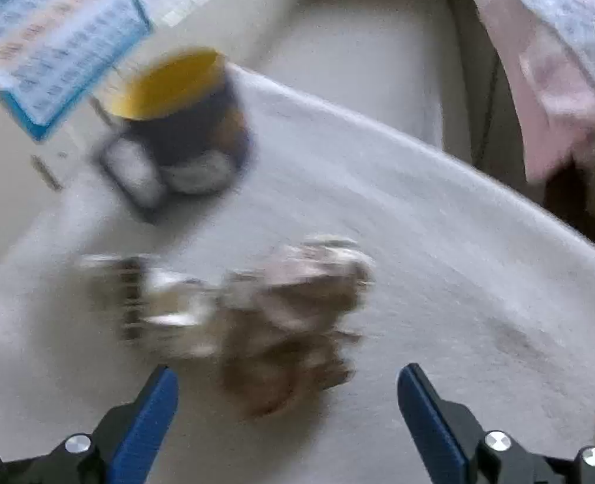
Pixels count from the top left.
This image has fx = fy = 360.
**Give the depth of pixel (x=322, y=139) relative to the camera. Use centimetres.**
26.4 centimeters.

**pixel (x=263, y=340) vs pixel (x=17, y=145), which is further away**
Pixel (x=17, y=145).

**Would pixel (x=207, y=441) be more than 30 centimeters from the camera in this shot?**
No.

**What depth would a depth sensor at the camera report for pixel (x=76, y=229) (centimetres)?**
26.2 centimeters.

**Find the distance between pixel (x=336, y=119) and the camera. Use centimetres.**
27.5 centimeters.

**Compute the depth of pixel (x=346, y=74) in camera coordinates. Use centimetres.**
112.2 centimeters.

